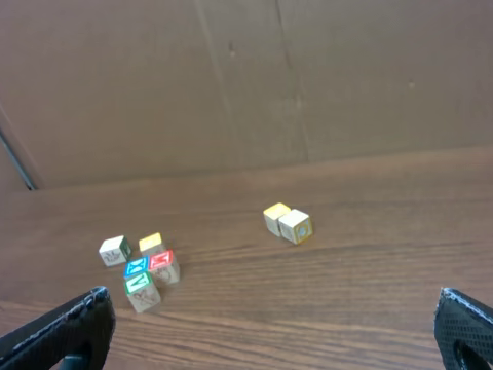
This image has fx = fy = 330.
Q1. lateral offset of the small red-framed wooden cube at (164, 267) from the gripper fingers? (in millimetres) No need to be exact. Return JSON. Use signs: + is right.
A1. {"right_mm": -134}

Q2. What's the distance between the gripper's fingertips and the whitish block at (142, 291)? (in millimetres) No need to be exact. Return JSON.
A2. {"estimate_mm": 335}

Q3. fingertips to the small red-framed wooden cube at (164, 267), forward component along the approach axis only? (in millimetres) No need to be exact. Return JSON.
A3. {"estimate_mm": 257}

